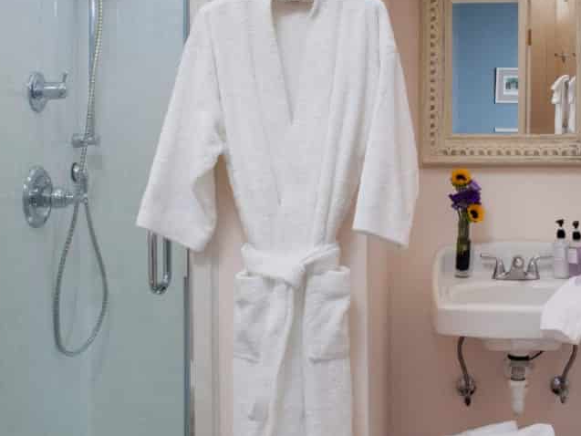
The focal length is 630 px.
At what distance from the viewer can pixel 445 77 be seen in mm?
1985

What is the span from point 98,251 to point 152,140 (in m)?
0.33

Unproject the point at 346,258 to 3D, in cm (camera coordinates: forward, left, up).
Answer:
(148, -13, -9)

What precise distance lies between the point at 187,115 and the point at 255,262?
0.37 metres

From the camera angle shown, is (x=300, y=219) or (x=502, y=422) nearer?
(x=300, y=219)

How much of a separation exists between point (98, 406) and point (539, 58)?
1658mm

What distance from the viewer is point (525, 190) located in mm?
1921

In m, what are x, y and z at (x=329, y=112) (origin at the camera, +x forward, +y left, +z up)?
(1.42, -0.09, 0.24)

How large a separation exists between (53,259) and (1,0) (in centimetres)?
62

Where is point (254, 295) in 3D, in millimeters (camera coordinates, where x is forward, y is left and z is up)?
(1434, 73, -172)

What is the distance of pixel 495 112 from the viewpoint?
77.0 inches

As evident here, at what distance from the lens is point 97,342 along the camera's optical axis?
1840 millimetres

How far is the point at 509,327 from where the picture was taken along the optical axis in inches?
60.7

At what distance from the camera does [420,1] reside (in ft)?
6.55

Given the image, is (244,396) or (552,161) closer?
(244,396)

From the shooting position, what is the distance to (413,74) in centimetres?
200

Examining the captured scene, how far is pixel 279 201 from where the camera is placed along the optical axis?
4.75 feet

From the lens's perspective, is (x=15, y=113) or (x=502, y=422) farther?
(x=502, y=422)

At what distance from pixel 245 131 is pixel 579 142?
1093mm

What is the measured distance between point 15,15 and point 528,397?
174 cm

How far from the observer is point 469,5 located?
1.97m
